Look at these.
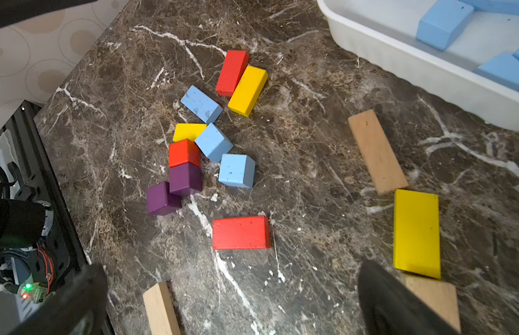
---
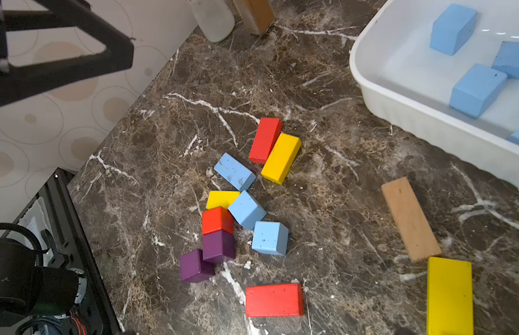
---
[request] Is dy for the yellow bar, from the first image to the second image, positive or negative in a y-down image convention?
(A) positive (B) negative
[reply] (A)
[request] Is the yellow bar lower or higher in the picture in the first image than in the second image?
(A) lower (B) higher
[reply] (B)
